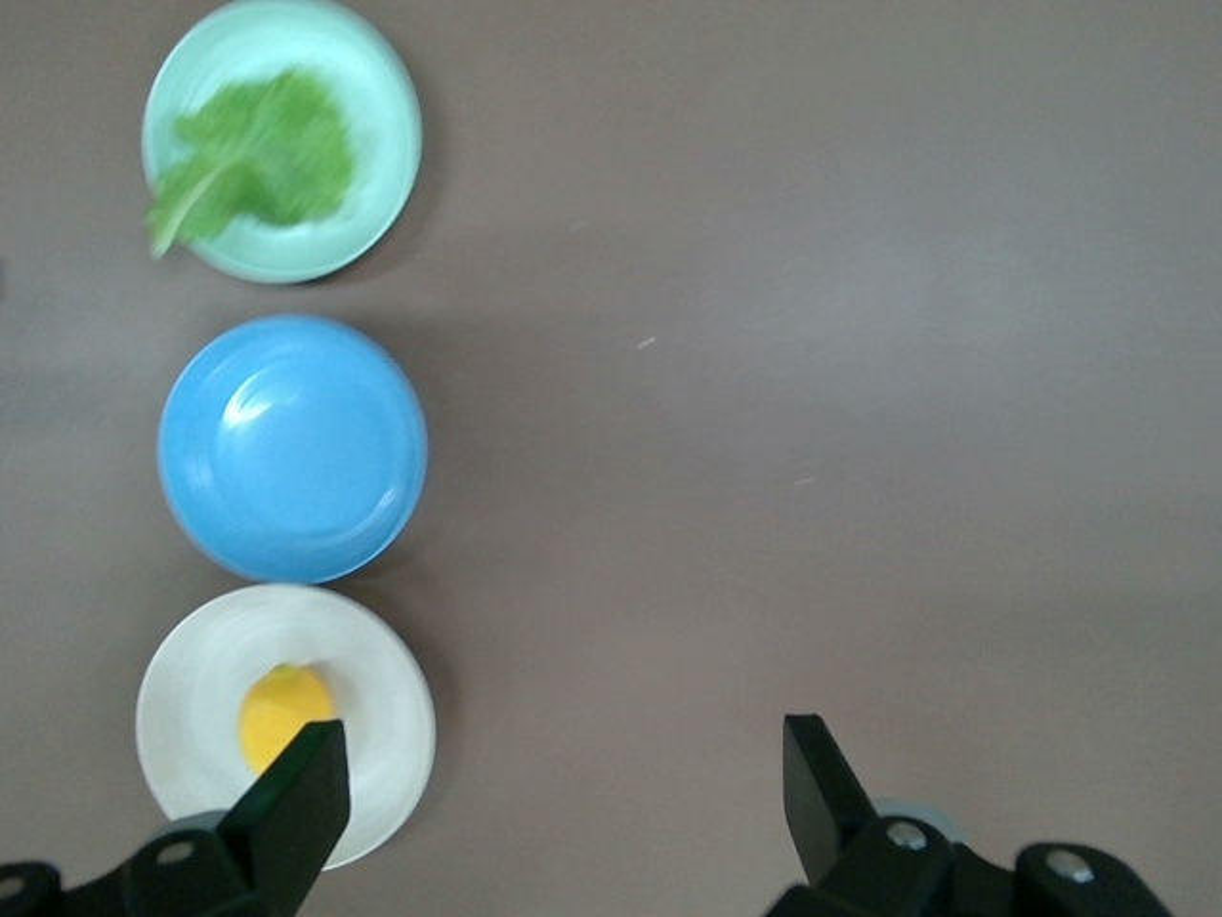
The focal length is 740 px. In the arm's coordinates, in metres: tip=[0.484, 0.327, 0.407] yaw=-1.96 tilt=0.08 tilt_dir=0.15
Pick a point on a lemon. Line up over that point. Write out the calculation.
Lemon: pixel (283, 713)
Going straight down, the gripper lands at: (617, 513)
Gap right in the picture ≈ -0.241 m
Gap up in the picture ≈ -0.137 m
Picture right, in the arm's axes = (cos(yaw), sin(yaw)) = (cos(-1.96), sin(-1.96)) = (-0.379, -0.925)
Picture up, in the arm's axes = (-sin(yaw), cos(yaw)) = (0.925, -0.379)
Move = gap right × picture right + gap up × picture up = -0.241 × (-0.379, -0.925) + (-0.137) × (0.925, -0.379) = (-0.035, 0.275) m
New position = tip + move = (0.484, 0.327) + (-0.035, 0.275) = (0.449, 0.602) m
Distance to move = √((-0.035)² + 0.275²) = 0.277 m
Lined up already (within 0.02 m)? 0.277 ≥ 0.02, so no
